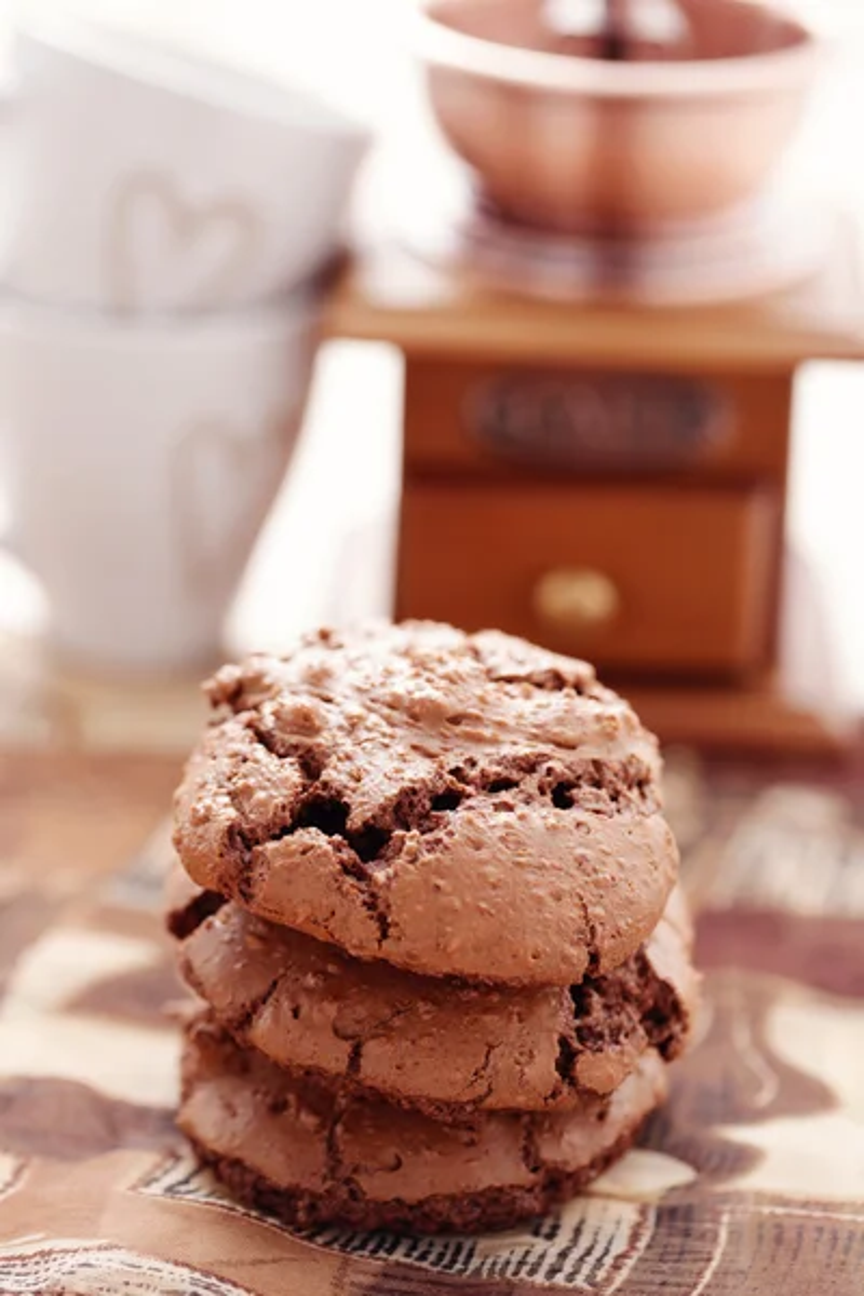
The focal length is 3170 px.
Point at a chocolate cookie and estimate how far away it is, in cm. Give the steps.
Location: (439, 1018)
Opposite edges: (189, 983), (685, 1040)
Apparent size = sqrt((685 - 189)^2 + (1040 - 983)^2) = 499 px
Real size: about 7.7 cm
Depth = focal length * real size / apparent size = 3170 * 7.7 / 499 = 48.9 cm
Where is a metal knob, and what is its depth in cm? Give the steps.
Location: (575, 599)
Opposite edges: (534, 597), (621, 603)
Apparent size = sqrt((621 - 534)^2 + (603 - 597)^2) = 87 px
Real size: about 1.8 cm
Depth = focal length * real size / apparent size = 3170 * 1.8 / 87 = 65.6 cm
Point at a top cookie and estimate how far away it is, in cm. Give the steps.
Location: (435, 804)
Opposite edges: (193, 757), (677, 856)
Apparent size = sqrt((677 - 193)^2 + (856 - 757)^2) = 494 px
Real size: about 7.6 cm
Depth = focal length * real size / apparent size = 3170 * 7.6 / 494 = 48.8 cm
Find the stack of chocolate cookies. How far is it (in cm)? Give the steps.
Location: (424, 932)
Opposite edges: (420, 1230), (428, 625)
Apparent size = sqrt((428 - 420)^2 + (1230 - 625)^2) = 605 px
Real size: about 9.4 cm
Depth = focal length * real size / apparent size = 3170 * 9.4 / 605 = 49.3 cm
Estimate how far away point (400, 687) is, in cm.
50.3
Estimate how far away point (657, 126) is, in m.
0.621
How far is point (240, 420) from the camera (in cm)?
66.2
